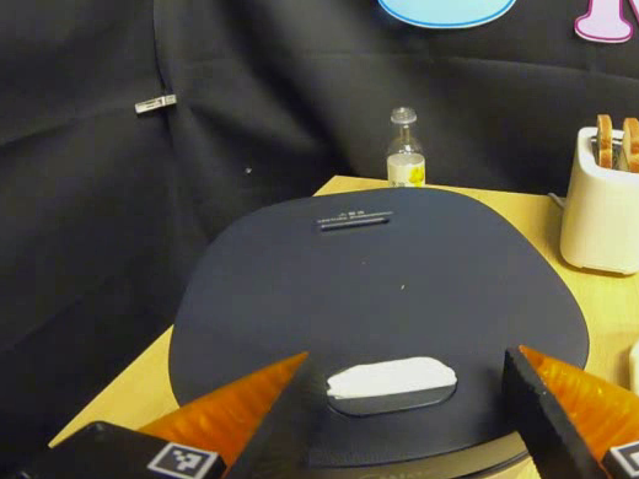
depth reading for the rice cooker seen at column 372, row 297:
19.4 centimeters
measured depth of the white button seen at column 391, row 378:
14.9 centimeters
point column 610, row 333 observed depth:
34.7 centimeters
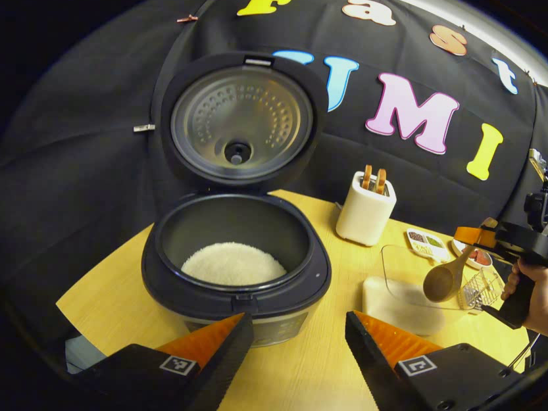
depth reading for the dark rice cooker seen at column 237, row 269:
30.8 centimeters
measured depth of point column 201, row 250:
34.2 centimeters
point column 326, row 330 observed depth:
27.6 centimeters
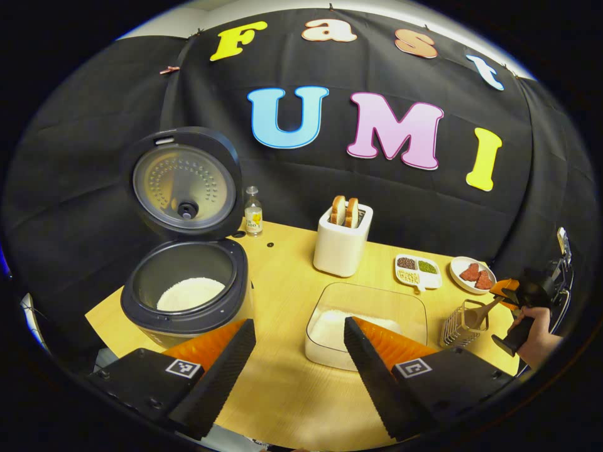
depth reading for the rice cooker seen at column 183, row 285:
37.3 centimeters
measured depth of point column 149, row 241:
79.9 centimeters
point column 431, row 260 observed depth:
57.6 centimeters
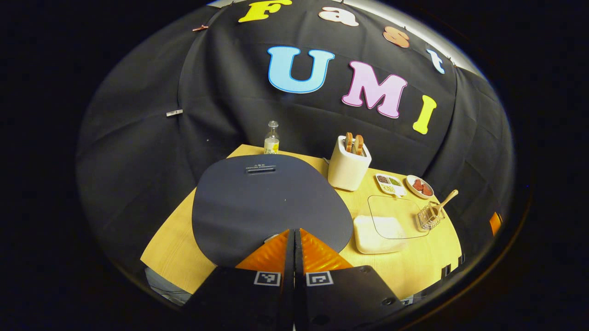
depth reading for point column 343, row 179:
51.8 centimeters
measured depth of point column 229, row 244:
13.3 centimeters
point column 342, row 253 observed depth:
30.3 centimeters
